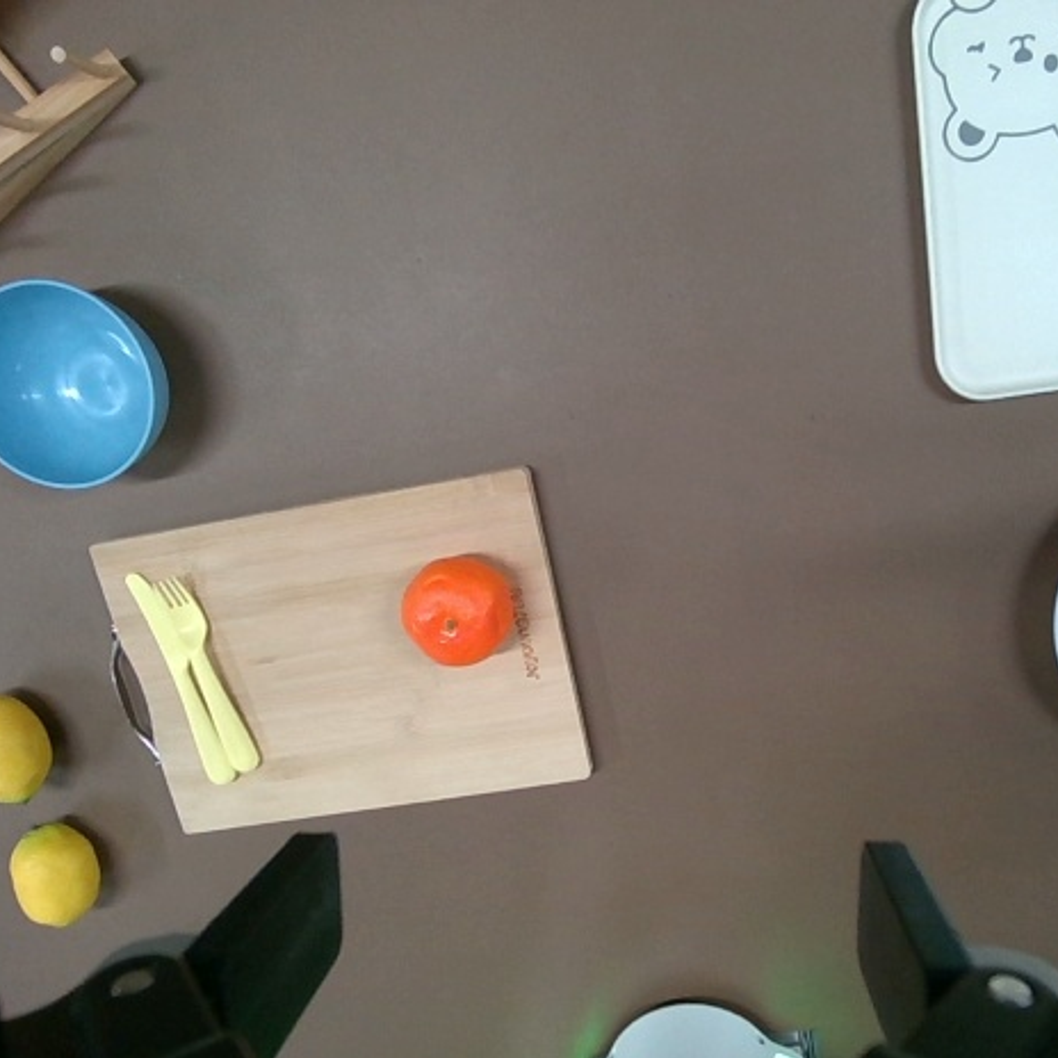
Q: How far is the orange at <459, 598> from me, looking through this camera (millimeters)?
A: approx. 579 mm
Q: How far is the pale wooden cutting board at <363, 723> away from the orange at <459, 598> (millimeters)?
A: approx. 160 mm
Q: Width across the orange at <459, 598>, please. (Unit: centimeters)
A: approx. 7.3 cm
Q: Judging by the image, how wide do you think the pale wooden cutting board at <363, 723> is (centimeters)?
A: approx. 32.3 cm
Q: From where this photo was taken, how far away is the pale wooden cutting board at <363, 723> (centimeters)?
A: approx. 66.5 cm
